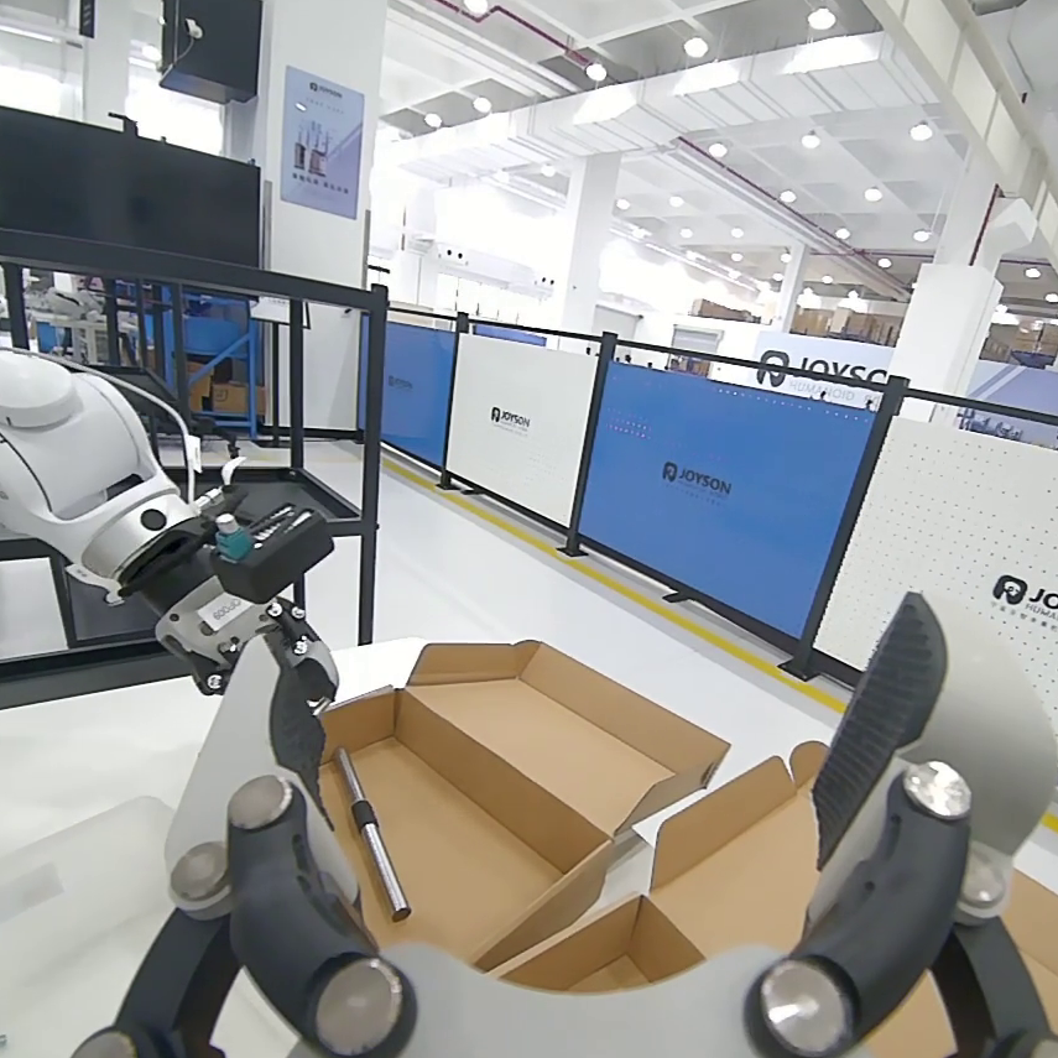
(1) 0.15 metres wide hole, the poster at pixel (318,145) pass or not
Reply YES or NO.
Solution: NO
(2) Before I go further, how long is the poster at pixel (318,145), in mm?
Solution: 556 millimetres
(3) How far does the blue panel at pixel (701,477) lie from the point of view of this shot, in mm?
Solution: 2345 millimetres
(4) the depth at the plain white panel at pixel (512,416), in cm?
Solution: 310.9 centimetres
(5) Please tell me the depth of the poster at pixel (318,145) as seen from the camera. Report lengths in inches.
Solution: 99.5 inches
